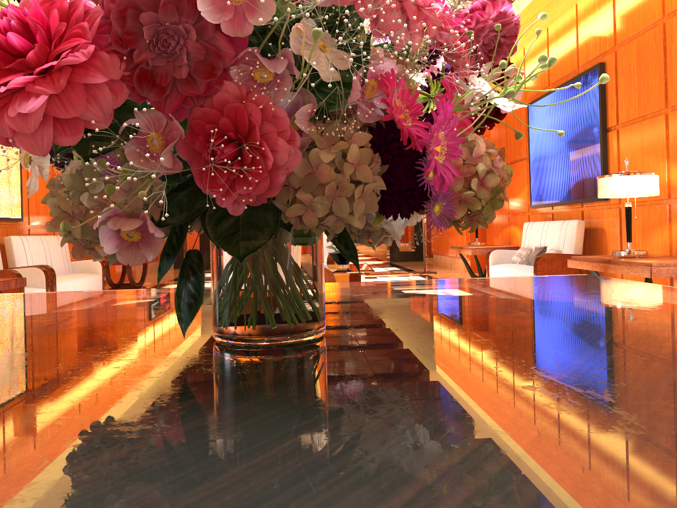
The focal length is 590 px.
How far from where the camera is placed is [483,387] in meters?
0.48

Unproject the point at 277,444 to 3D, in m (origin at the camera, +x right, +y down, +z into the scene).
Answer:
(-0.04, 0.13, 0.36)

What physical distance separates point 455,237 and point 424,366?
12076mm

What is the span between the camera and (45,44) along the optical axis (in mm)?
469

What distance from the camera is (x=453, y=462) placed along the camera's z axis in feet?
1.07

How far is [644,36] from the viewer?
545 cm

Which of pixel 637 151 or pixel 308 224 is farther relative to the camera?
pixel 637 151

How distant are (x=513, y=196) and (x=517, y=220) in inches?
15.8

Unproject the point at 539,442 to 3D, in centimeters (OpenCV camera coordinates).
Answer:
(12, 13, 35)

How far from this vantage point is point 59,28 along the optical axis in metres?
0.48

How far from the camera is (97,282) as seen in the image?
822cm

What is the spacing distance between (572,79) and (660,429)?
7.12m

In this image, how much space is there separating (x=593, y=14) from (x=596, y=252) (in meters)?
2.59

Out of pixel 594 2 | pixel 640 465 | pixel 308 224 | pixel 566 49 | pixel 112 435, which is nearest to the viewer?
pixel 640 465

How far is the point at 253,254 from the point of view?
21.2 inches

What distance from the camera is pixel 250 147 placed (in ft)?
1.68

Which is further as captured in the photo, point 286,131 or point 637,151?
point 637,151

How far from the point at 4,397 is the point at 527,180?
847cm

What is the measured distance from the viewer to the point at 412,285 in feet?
4.52

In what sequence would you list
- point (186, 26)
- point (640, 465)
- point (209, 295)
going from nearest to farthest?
point (640, 465) < point (186, 26) < point (209, 295)

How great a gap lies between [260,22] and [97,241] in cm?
27

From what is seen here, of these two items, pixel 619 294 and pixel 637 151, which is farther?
pixel 637 151

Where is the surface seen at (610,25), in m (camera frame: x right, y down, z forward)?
(2.80, -2.11, 6.03)
